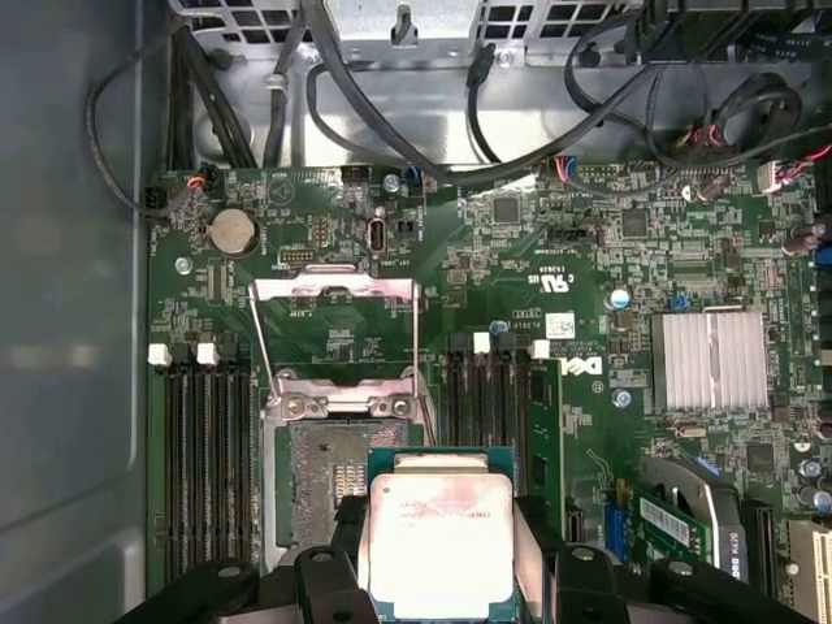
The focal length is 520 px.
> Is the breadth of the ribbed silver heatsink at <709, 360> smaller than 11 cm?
Yes
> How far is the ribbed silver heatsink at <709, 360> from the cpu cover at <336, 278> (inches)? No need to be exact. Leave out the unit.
6
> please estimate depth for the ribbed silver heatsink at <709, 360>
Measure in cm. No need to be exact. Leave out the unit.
22
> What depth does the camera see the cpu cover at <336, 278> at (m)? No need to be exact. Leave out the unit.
0.23
